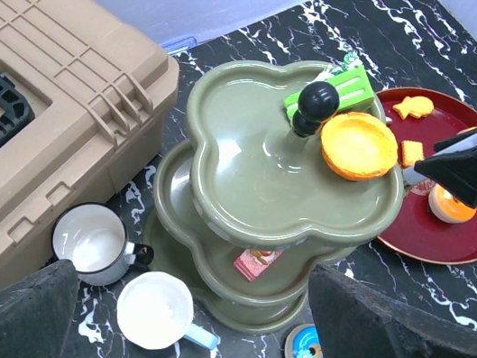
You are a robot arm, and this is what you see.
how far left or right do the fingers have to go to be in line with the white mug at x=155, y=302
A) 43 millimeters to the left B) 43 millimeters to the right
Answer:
A) 43 millimeters to the left
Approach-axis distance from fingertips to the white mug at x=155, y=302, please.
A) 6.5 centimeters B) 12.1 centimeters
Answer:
B) 12.1 centimeters
